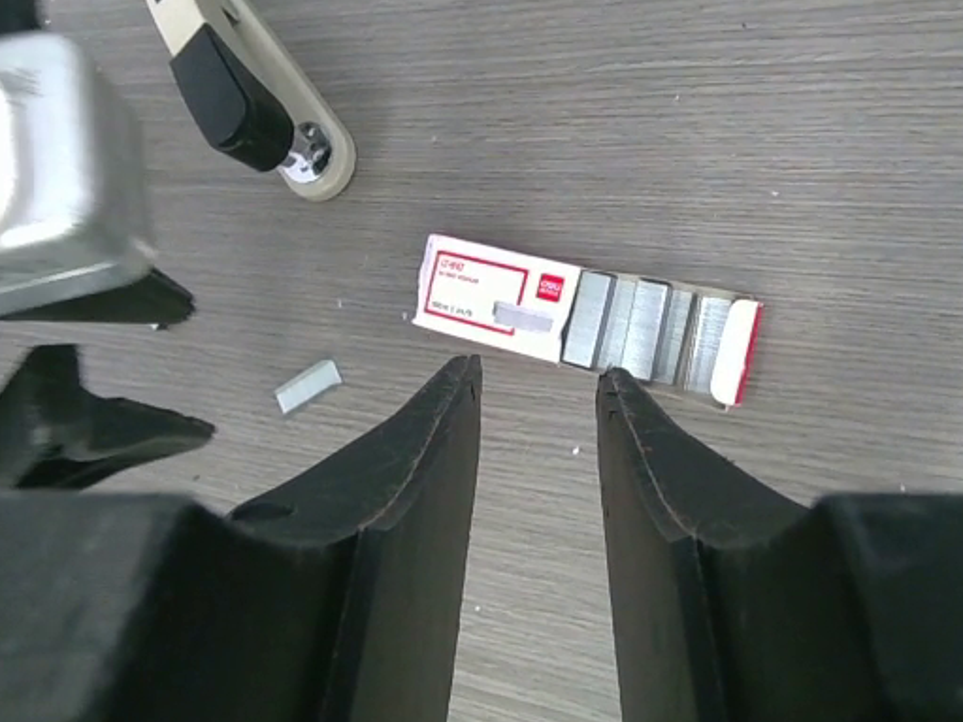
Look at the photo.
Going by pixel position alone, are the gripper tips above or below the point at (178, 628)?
above
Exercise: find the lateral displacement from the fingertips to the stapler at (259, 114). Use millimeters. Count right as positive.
-112
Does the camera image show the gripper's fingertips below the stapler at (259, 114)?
yes
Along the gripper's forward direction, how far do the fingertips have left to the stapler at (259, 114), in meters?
0.156
